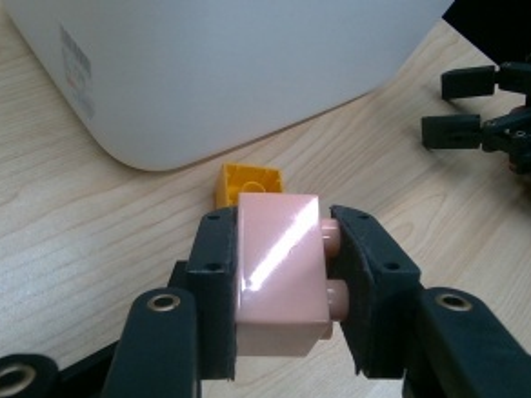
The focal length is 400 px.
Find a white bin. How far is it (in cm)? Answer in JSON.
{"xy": [224, 62], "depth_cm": 15.5}
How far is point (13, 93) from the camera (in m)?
0.21
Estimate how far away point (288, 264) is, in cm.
9.2
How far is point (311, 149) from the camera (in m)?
0.26
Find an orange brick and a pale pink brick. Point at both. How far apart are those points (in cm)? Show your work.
Orange brick: at (251, 180), depth ~ 21.0 cm
Pale pink brick: at (279, 273), depth ~ 9.1 cm
Difference across the image ~ 3.3 cm
Depth difference = 21.0 - 9.1 = 11.9 cm
Straight-line distance = sqrt(difference across the image**2 + depth difference**2) = sqrt(3.3**2 + 11.9**2) = 12.3 cm
